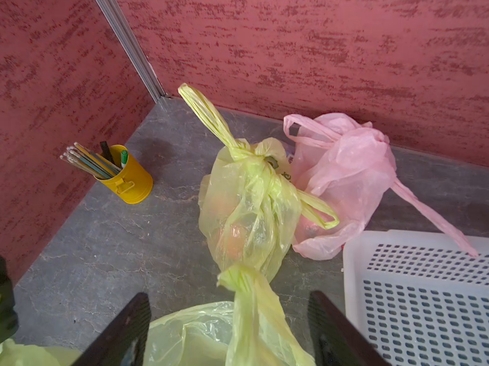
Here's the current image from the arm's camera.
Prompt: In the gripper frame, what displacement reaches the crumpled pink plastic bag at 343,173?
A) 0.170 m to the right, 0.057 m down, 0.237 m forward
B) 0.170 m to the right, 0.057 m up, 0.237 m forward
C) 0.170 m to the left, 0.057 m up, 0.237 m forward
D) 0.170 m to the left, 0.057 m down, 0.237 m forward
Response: A)

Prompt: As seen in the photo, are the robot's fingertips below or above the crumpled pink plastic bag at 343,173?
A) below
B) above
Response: A)

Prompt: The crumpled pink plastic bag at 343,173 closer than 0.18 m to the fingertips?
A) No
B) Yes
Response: A)

